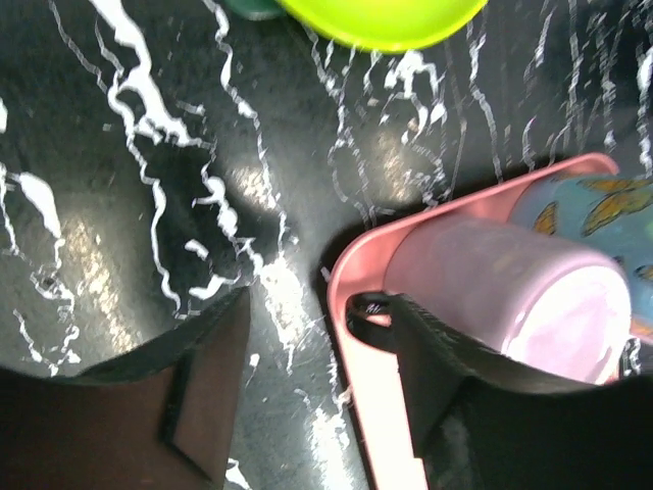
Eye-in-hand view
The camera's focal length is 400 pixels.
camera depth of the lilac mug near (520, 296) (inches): 6
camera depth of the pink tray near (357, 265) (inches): 9
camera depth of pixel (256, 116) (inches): 7
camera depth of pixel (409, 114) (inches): 8
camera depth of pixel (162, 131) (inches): 7
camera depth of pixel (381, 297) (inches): 8
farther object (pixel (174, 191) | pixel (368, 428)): pixel (368, 428)
